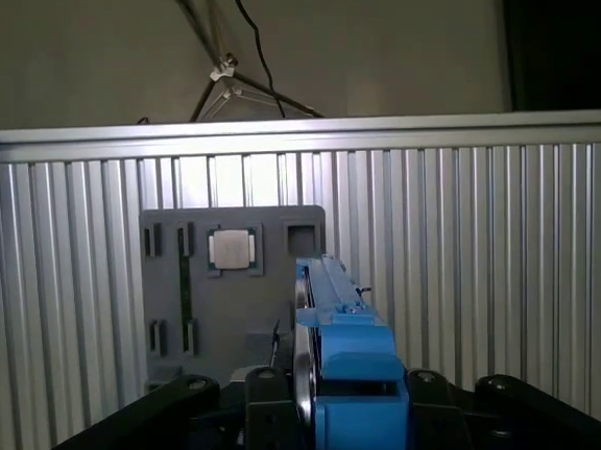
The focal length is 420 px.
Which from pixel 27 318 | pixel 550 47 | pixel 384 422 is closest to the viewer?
pixel 384 422

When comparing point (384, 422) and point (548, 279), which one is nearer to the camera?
point (384, 422)

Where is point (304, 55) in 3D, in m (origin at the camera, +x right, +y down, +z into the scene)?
(0.011, -0.514, 1.246)

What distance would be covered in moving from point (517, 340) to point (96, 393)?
0.488 meters

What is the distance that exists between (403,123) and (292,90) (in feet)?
2.758

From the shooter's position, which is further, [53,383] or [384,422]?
[53,383]

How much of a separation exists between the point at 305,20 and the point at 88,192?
1.015 meters

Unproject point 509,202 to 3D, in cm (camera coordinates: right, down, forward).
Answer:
(24.4, -2.6, 48.2)

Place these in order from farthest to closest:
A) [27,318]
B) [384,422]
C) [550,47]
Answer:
[550,47]
[27,318]
[384,422]

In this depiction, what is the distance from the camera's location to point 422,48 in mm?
1271

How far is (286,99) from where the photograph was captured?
121.0 centimetres

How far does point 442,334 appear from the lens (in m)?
0.480

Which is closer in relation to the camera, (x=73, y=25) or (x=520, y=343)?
(x=520, y=343)

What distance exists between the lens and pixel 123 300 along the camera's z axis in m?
0.461

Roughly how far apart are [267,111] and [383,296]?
2.899 feet

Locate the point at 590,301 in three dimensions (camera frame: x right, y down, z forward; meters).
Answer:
(0.344, 0.091, 0.490)

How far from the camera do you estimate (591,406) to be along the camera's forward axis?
492 mm

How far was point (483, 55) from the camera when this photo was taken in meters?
1.283

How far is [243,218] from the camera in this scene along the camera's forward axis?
0.459m

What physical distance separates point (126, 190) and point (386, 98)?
0.989 m

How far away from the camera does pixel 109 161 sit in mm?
458

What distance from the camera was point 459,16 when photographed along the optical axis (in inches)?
50.29

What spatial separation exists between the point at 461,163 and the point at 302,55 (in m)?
0.905
